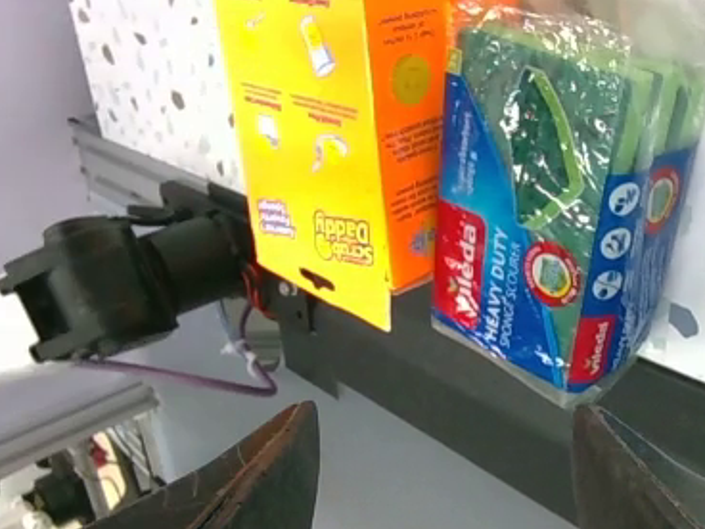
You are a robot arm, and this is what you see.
1. Ranked by vertical place in the image, with rank 1 nearest the top edge, which of the green pack at 560,204 or the orange pack at 330,89 has the lower-numbered rank?
(a) the green pack
(b) the orange pack
b
2. A horizontal line sweeps down the photo from the top edge. Which of the green pack at 560,204 or the orange pack at 330,89 does it touch first?
(a) the orange pack
(b) the green pack
a
